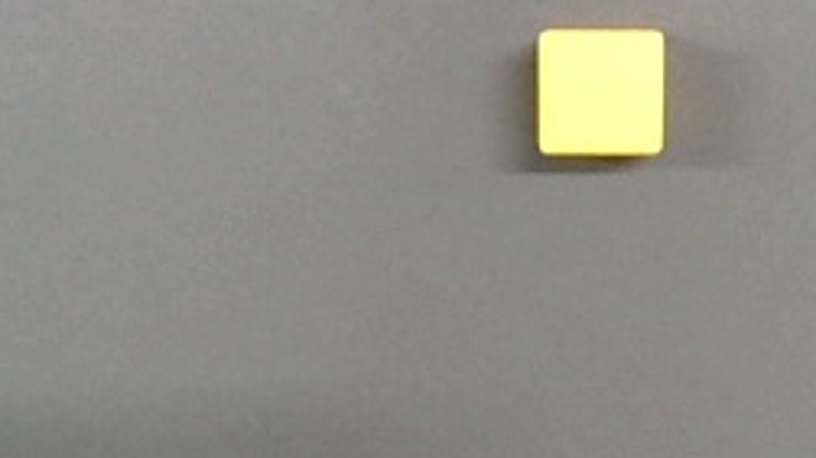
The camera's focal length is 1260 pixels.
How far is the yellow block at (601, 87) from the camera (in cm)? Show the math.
Real size ≈ 5.1 cm
Edge pixels: (601, 30), (601, 157)
Size in the image = 157 - 30 = 127 px
Distance from the camera = focal length * real size / size in the image = 1260 * 5.1 / 127 = 50.6 cm
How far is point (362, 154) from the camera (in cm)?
56.4
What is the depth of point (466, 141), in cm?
56.2
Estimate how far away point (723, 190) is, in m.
0.560
